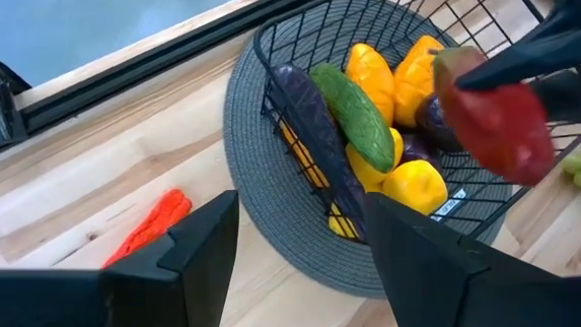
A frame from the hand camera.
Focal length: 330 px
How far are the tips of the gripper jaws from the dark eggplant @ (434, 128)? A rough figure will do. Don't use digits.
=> twenty-six centimetres
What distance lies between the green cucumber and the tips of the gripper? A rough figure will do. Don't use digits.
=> nineteen centimetres
